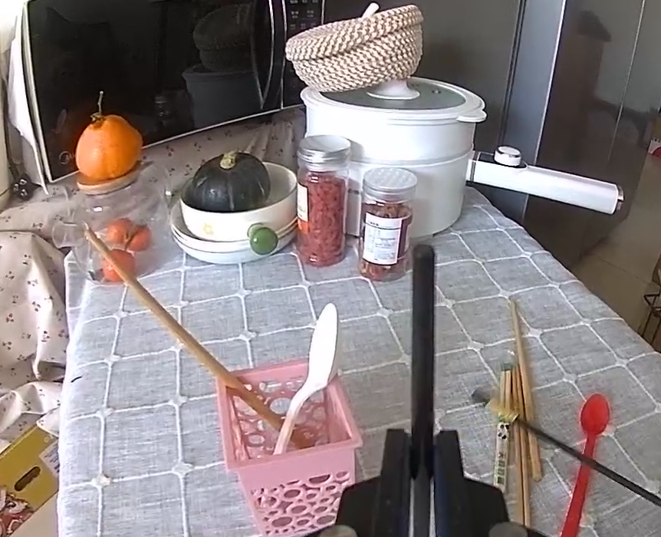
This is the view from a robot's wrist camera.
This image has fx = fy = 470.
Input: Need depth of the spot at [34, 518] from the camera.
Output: 22.9 inches.
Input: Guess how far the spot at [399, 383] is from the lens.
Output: 16.2 inches.
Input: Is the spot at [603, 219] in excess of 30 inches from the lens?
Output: Yes.
